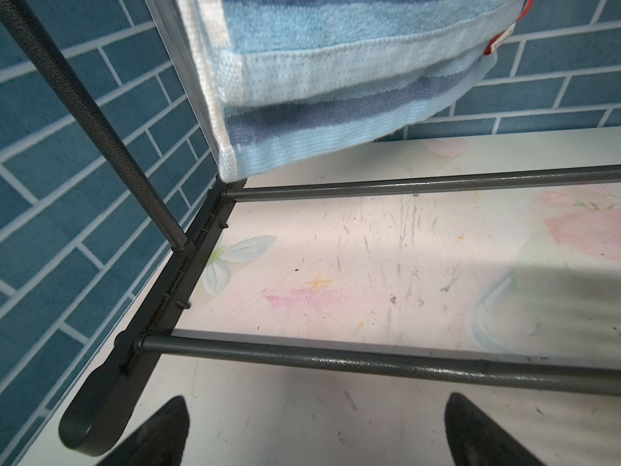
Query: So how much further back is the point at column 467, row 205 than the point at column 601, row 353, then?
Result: Something like 4.1 in.
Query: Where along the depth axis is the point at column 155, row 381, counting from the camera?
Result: Maybe 7.3 in.
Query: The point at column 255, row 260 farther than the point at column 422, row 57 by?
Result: Something like 4.4 in.
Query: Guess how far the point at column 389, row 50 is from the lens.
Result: 5.1 in or so.
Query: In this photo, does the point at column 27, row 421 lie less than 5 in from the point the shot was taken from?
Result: No
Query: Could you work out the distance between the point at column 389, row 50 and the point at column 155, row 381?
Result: My estimate is 9.6 in.
